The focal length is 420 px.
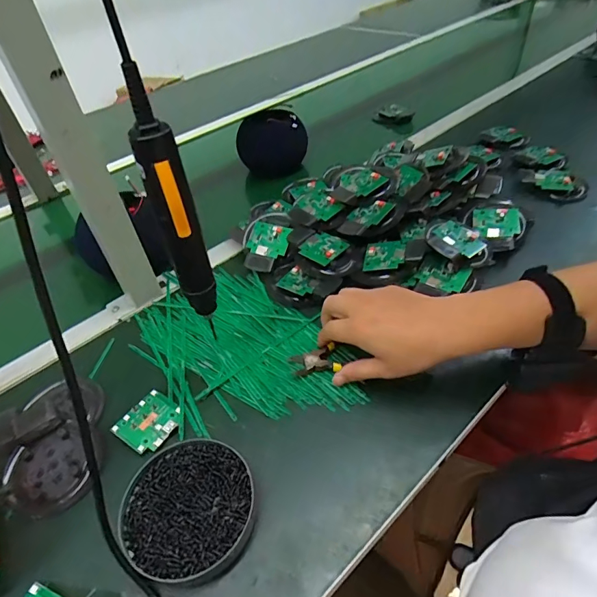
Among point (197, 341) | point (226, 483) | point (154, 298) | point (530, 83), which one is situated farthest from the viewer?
point (530, 83)

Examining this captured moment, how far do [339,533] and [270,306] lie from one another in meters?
0.277

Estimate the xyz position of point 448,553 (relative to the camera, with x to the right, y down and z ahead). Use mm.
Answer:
(173, 295, 481)

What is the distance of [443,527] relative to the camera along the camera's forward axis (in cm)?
50.0

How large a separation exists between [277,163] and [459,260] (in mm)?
412

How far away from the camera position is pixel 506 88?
1020 millimetres

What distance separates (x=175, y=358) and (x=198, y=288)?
0.139m

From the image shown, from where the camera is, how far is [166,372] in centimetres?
48.3

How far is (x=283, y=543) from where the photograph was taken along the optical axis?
1.130 ft

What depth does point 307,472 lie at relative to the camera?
39.1 cm

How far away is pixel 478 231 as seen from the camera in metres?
0.574

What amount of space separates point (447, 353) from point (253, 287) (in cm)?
28.1

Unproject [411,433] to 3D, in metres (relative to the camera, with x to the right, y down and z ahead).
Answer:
(0.110, 0.131, 0.405)

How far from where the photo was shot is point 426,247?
20.80 inches

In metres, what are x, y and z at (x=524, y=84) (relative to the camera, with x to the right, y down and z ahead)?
(0.577, -0.547, 1.062)

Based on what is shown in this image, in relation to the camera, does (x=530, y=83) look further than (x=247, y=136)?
Yes

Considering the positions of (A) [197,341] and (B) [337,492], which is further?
(A) [197,341]

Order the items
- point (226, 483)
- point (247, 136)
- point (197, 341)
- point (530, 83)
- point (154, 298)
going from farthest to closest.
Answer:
point (530, 83) > point (247, 136) > point (154, 298) > point (197, 341) > point (226, 483)

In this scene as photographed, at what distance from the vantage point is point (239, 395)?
0.449 meters

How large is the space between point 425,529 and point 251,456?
0.258 metres

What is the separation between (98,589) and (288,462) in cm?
18.0

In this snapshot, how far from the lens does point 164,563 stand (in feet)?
1.067

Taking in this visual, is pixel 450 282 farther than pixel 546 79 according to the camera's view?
No
